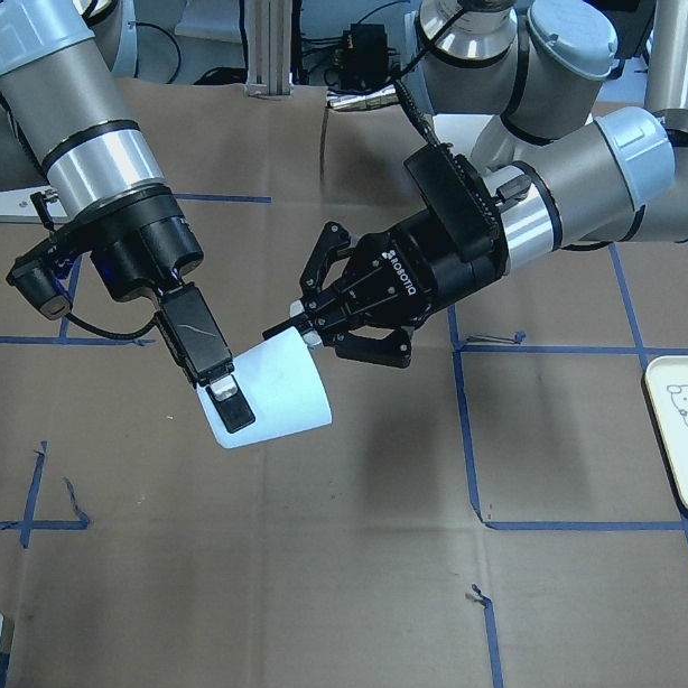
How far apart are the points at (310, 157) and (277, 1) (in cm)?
20.9
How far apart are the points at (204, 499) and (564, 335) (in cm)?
49.7
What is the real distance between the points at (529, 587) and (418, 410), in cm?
23.9
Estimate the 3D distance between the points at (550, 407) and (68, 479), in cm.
56.9
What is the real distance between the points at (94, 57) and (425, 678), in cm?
62.3
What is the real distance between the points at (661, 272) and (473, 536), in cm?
48.1
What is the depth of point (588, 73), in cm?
94.1
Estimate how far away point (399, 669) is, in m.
0.782
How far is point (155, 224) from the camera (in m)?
0.542
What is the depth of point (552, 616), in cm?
82.1
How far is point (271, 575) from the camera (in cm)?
82.7
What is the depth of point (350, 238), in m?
0.613
